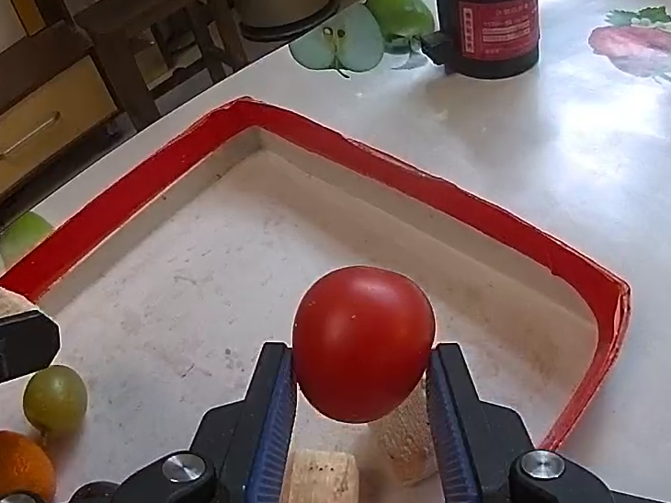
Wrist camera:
Operator: Which is more close to camera, the tomato at (365, 325) or the red-rimmed tray? Tell me briefly.
Robot: That's the tomato.
Operator: Looking at the picture, what's the actual width of the tomato at (365, 325)? (Unit: inches) Tell me briefly.
Robot: I'd put it at 1.1 inches.
